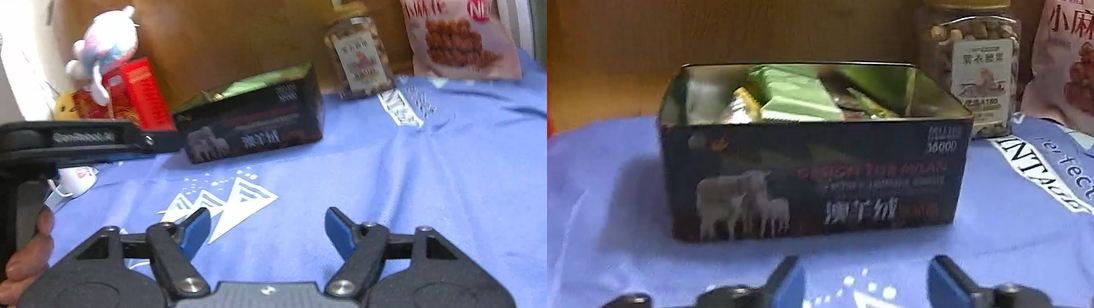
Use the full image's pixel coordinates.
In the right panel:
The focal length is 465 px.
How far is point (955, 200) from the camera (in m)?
0.32
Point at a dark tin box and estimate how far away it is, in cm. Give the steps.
Pixel: (815, 188)
Edge pixels: (662, 155), (969, 145)
Size in pixels = √((969 - 662)² + (155 - 145)²) = 307 px
Actual size ≈ 19.2 cm
Depth = focal length · actual size / size in pixels = 465 · 19.2 / 307 = 29.1 cm
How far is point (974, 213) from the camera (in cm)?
34.3
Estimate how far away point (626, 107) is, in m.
0.42
